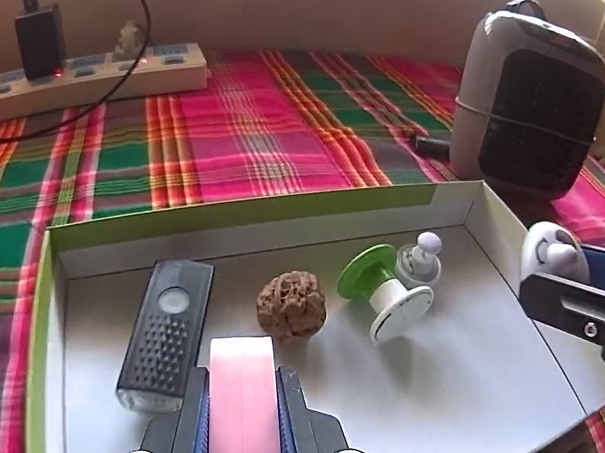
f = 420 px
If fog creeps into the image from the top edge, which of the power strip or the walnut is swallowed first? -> The power strip.
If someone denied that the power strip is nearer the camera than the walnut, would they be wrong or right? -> Right.
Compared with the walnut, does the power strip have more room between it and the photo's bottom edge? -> Yes.
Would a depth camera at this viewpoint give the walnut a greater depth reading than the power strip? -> No.
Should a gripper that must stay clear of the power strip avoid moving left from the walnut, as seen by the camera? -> Yes.
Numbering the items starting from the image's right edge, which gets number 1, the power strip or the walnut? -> The walnut.
